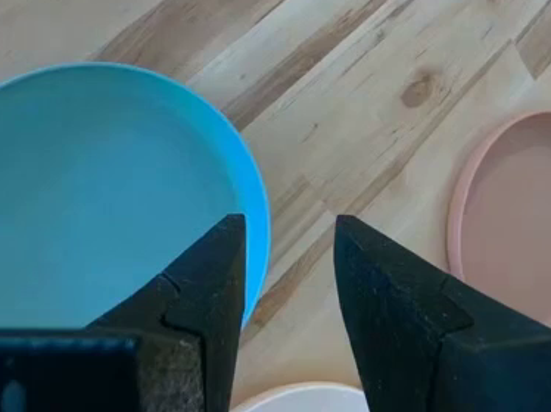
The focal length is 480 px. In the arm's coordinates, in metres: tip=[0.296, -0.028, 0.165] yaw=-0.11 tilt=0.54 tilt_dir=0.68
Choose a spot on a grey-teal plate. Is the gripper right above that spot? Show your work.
Grey-teal plate: pixel (58, 202)
Going straight down, the gripper lands at: (153, 194)
Error right in the image ≈ -0.051 m
Error up in the image ≈ -0.003 m
Image right, in the arm's axes = (cos(yaw), sin(yaw)) = (cos(-0.11), sin(-0.11)) = (0.994, -0.110)
Image up, in the arm's axes = (-sin(yaw), cos(yaw)) = (0.110, 0.994)
Move = error right × image right + error up × image up = -0.051 × (0.994, -0.110) + (-0.003) × (0.110, 0.994) = (-0.051, 0.003) m
New position = tip + move = (0.296, -0.028) + (-0.051, 0.003) = (0.245, -0.025) m
Length of the move = √((-0.051)² + 0.003²) = 0.051 m
Lined up (within 0.02 m)? 0.051 ≥ 0.02, so no
